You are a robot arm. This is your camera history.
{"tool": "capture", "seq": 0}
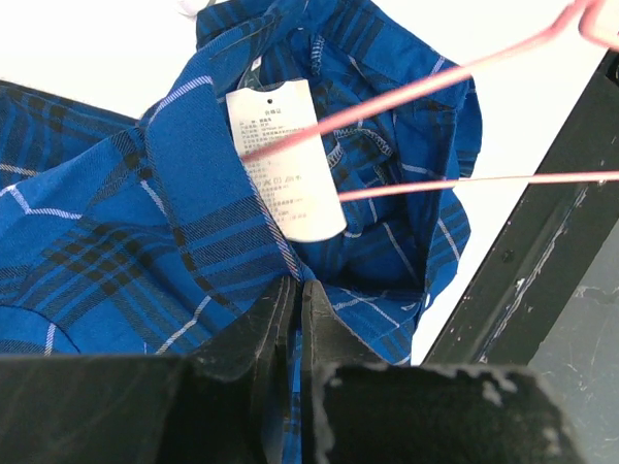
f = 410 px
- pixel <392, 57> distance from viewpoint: 27.2 cm
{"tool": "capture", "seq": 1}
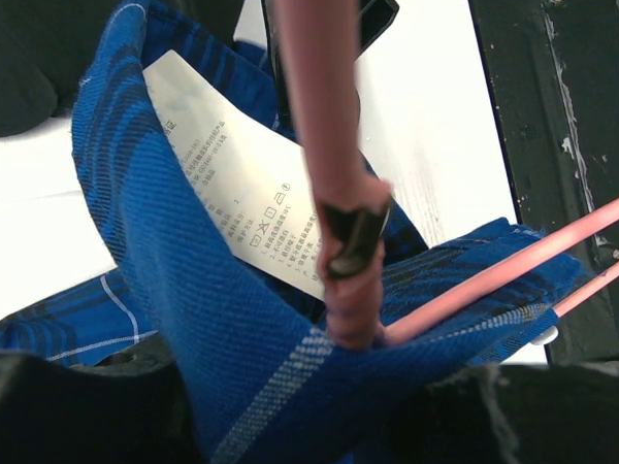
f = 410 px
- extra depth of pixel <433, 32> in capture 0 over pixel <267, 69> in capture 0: 7.5 cm
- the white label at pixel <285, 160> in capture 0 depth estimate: 21.9 cm
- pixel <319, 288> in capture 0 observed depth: 13.0 cm
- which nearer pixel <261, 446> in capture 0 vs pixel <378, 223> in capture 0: pixel <261, 446> in capture 0
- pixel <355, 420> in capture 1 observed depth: 6.2 cm
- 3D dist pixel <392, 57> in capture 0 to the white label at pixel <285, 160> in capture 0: 11.7 cm
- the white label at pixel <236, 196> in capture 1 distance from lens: 13.6 cm
